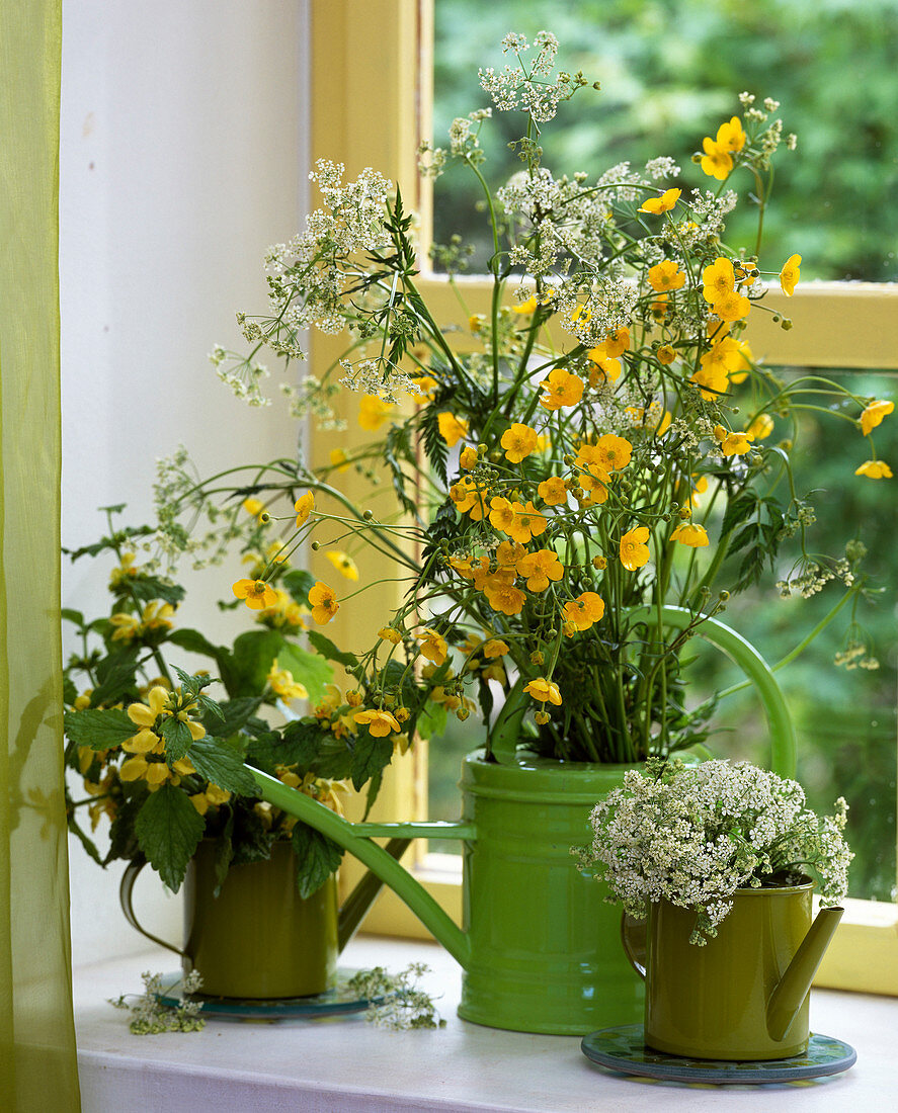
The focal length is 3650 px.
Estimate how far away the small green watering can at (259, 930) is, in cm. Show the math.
Edges: (120, 905), (369, 905)
Physical size ≈ 18.4 cm
Apparent size = 369 − 120 = 249 px
Depth = focal length × physical size / apparent size = 3650 × 18.4 / 249 = 269.7 cm
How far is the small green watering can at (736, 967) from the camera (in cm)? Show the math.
Edges: (646, 925), (837, 925)
Physical size ≈ 13.2 cm
Apparent size = 837 − 646 = 191 px
Depth = focal length × physical size / apparent size = 3650 × 13.2 / 191 = 252.3 cm
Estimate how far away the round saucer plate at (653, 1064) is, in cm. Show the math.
Edges: (581, 1048), (855, 1064)
Physical size ≈ 19.1 cm
Apparent size = √((855 − 581)² + (1064 − 1048)²) = 274 px
Depth = focal length × physical size / apparent size = 3650 × 19.1 / 274 = 254.4 cm
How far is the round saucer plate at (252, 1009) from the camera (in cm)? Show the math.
Edges: (158, 1000), (369, 999)
Physical size ≈ 15.6 cm
Apparent size = √((369 − 158)² + (1000 − 999)²) = 211 px
Depth = focal length × physical size / apparent size = 3650 × 15.6 / 211 = 269.9 cm
